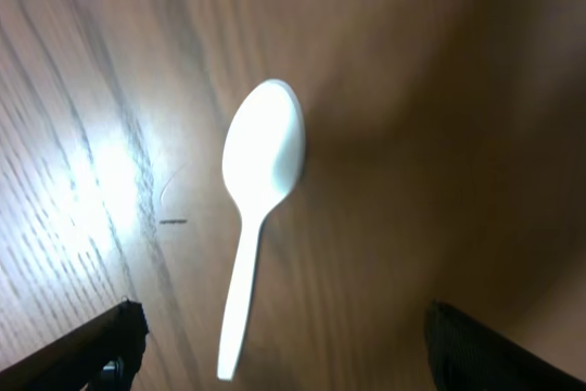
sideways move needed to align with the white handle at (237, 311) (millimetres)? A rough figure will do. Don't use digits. left by twenty-four millimetres
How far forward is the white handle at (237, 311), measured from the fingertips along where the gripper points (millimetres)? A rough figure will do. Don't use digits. seventy-nine millimetres
